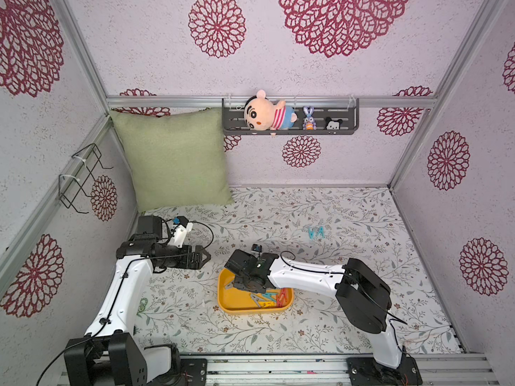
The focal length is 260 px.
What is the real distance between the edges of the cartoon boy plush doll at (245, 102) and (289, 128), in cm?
17.0
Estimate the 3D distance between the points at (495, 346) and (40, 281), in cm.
126.3
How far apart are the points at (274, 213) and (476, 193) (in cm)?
69.0
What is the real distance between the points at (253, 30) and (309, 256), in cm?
77.9
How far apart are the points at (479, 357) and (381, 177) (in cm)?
76.1
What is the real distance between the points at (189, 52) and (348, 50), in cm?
51.1
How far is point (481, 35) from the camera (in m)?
0.778
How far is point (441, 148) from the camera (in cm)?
96.8
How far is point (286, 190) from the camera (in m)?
1.237
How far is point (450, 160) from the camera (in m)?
0.927
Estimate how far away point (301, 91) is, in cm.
95.3
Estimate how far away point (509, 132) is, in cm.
71.1
